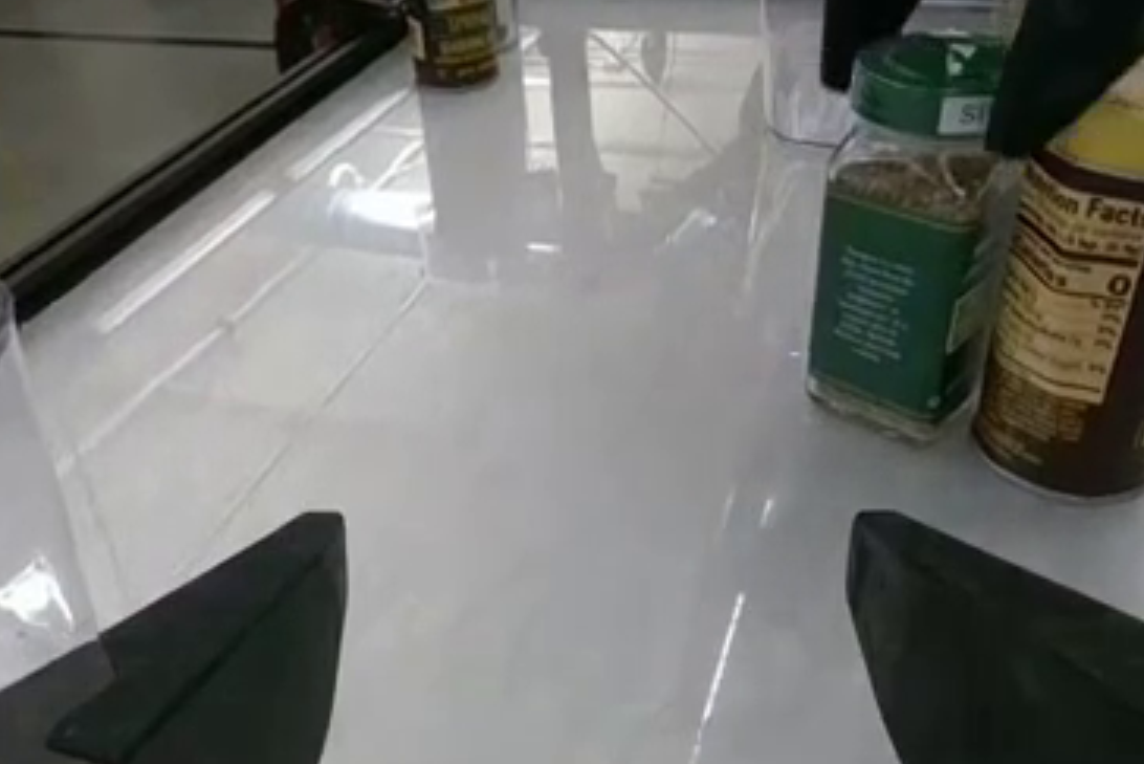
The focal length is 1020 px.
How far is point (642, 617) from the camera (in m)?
0.257
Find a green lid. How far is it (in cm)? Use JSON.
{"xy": [925, 89], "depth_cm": 24.4}
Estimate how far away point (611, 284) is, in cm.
38.9
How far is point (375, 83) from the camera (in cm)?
60.3
